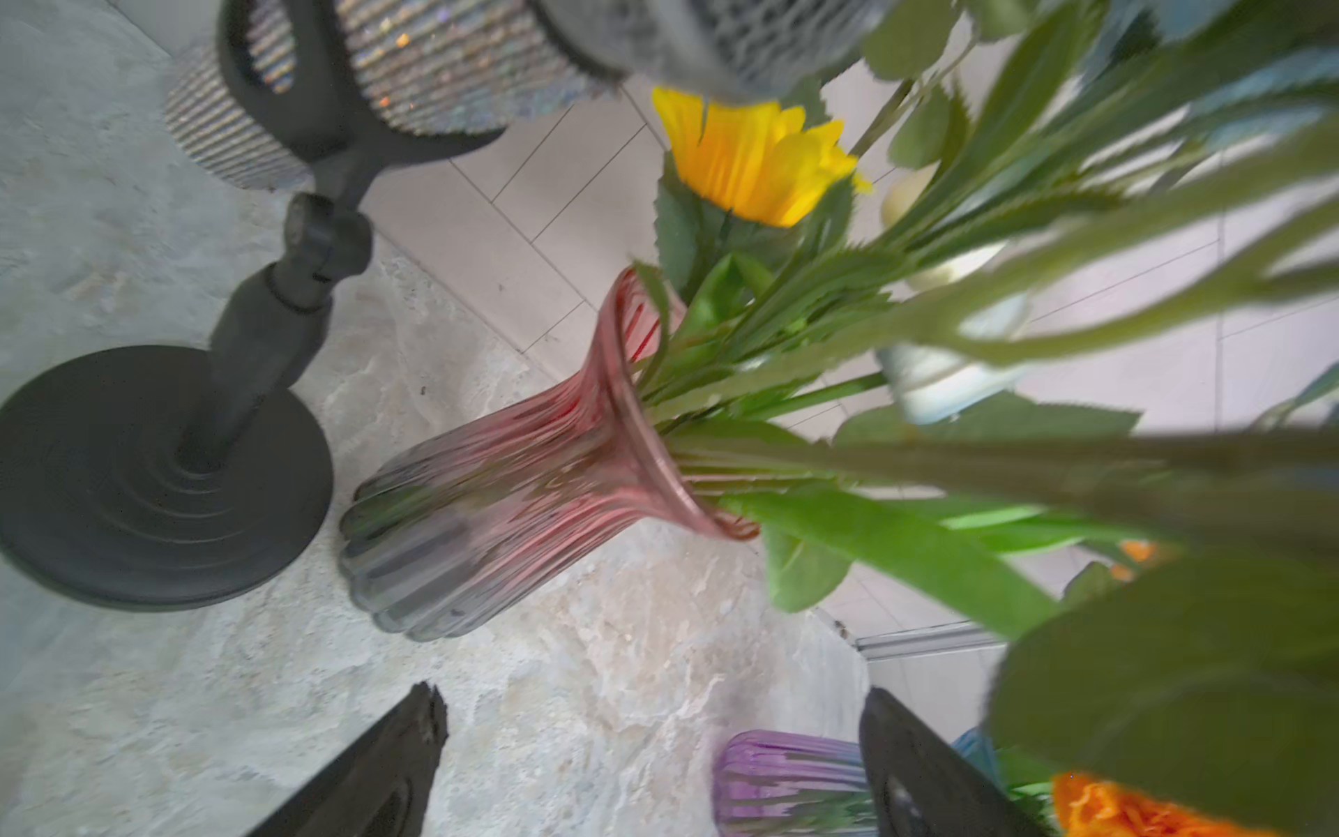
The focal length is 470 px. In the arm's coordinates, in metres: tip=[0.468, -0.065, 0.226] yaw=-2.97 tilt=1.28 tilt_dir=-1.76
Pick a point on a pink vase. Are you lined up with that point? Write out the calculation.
Pink vase: at (481, 513)
Going straight down, the gripper lands at: (300, 748)
Error right in the image ≈ 0.005 m
Error up in the image ≈ 0.073 m
Image right, in the arm's axes = (cos(yaw), sin(yaw)) = (cos(-2.97), sin(-2.97)) = (-0.985, -0.171)
Image up, in the arm's axes = (-sin(yaw), cos(yaw)) = (0.171, -0.985)
Move = error right · image right + error up · image up = 0.005 · (-0.985, -0.171) + 0.073 · (0.171, -0.985) = (0.008, -0.073) m
New position = tip + move = (0.468, -0.065) + (0.008, -0.073) = (0.476, -0.138) m
Length of the move = √(0.008² + (-0.073)²) = 0.073 m
Lined up (within 0.02 m)? 0.073 ≥ 0.02, so no
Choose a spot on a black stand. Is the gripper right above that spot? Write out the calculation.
Black stand: at (169, 478)
Going straight down, the gripper lands at: (300, 748)
Error right in the image ≈ -0.088 m
Error up in the image ≈ 0.086 m
Image right, in the arm's axes = (cos(yaw), sin(yaw)) = (cos(-2.97), sin(-2.97)) = (-0.985, -0.171)
Image up, in the arm's axes = (-sin(yaw), cos(yaw)) = (0.171, -0.985)
Move = error right · image right + error up · image up = -0.088 · (-0.985, -0.171) + 0.086 · (0.171, -0.985) = (0.101, -0.070) m
New position = tip + move = (0.468, -0.065) + (0.101, -0.070) = (0.569, -0.135) m
Length of the move = √(0.101² + (-0.070)²) = 0.123 m
Lined up (within 0.02 m)? 0.123 ≥ 0.02, so no
